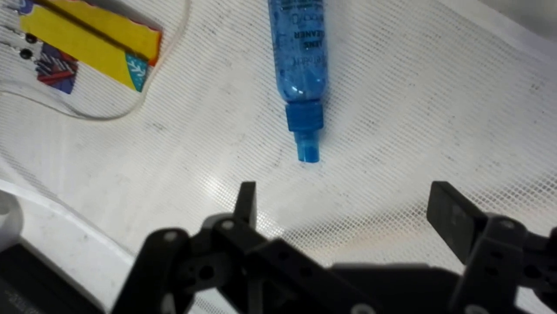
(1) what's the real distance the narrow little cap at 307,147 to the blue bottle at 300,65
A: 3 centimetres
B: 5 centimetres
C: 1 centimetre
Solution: B
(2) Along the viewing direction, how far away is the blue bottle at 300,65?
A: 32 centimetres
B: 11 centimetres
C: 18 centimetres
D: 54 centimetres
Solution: C
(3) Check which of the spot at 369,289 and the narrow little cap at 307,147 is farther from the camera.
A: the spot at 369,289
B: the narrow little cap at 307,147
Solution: B
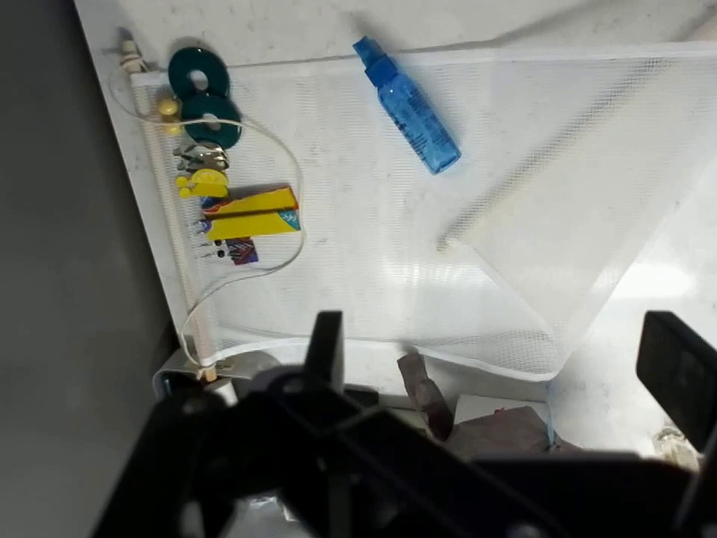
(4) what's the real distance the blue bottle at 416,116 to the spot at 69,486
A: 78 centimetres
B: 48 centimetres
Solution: B
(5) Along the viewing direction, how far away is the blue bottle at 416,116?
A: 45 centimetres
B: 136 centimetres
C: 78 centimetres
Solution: A
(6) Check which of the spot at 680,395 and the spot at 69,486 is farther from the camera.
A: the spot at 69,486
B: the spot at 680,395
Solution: A
